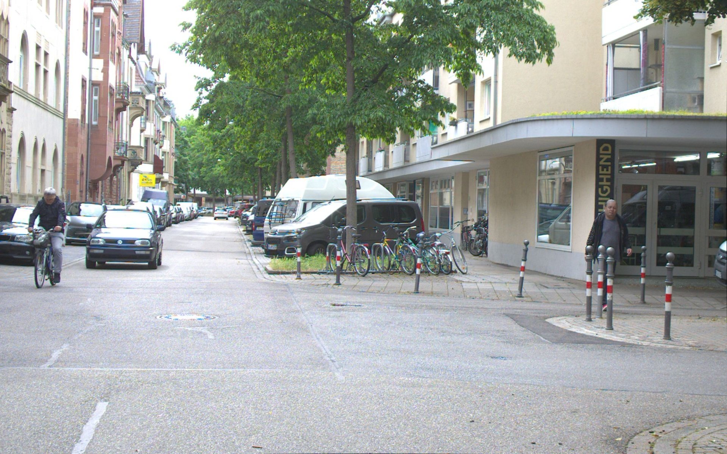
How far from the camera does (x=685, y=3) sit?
17.5 meters

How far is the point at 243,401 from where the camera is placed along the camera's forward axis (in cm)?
954

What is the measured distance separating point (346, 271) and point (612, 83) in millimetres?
17117

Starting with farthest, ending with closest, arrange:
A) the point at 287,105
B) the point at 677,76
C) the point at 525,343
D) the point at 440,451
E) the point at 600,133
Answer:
the point at 287,105 > the point at 677,76 > the point at 600,133 > the point at 525,343 > the point at 440,451

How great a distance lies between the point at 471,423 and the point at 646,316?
10999mm

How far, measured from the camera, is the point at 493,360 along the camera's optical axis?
42.6ft

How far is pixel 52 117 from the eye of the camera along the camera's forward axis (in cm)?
5113

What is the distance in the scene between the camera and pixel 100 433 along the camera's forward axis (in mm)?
8307

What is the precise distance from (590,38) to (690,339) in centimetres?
2793

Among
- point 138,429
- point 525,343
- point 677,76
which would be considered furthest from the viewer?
point 677,76

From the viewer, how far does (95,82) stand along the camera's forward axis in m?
66.3

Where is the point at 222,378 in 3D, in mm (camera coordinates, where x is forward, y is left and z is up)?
(10714, 1146, -1282)

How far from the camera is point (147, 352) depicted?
12819 millimetres

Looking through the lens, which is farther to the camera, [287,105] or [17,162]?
[287,105]

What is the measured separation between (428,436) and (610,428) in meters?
1.60

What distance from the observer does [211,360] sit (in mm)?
12063

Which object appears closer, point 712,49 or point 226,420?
point 226,420

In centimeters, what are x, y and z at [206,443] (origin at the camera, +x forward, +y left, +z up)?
(800, 95, -136)

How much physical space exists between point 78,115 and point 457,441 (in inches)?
2272

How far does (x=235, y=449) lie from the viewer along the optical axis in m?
7.79

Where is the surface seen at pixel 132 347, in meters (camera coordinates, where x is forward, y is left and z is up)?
(13.05, 2.30, -1.26)

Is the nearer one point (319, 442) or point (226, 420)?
point (319, 442)

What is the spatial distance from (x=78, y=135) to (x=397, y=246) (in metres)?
37.8
